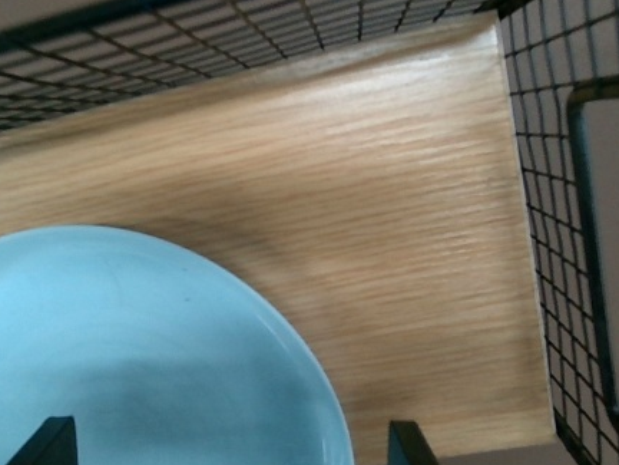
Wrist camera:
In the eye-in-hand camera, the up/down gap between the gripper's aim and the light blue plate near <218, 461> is 3 centimetres down.
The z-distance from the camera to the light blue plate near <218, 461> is 21 centimetres.
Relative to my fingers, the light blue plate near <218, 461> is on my left.
